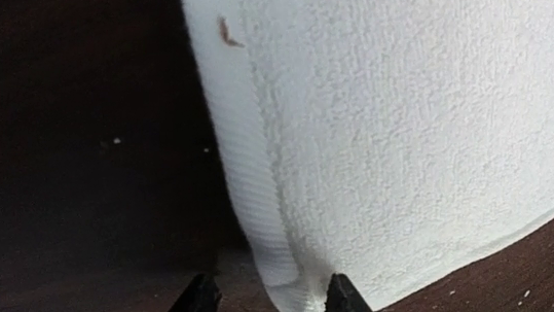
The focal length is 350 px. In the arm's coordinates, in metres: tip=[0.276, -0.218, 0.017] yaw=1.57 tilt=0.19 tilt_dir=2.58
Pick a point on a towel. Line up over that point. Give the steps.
Towel: pixel (389, 42)
Going straight down, the gripper lands at: (267, 274)
Offset right in the picture ≈ 0.030 m
Offset up in the picture ≈ 0.070 m
Picture right, in the arm's axes = (cos(yaw), sin(yaw)) = (cos(1.57), sin(1.57)) = (0.001, 1.000)
Picture up, in the arm's axes = (-sin(yaw), cos(yaw)) = (-1.000, 0.001)
Move = offset right * picture right + offset up * picture up = 0.030 * (0.001, 1.000) + 0.070 * (-1.000, 0.001) = (-0.070, 0.030) m
New position = tip + move = (0.276, -0.218) + (-0.070, 0.030) = (0.206, -0.188) m
Distance to move = sqrt((-0.070)^2 + 0.030^2) = 0.076 m
Lined up before moving (within 0.02 m)? 0.076 >= 0.02, so no
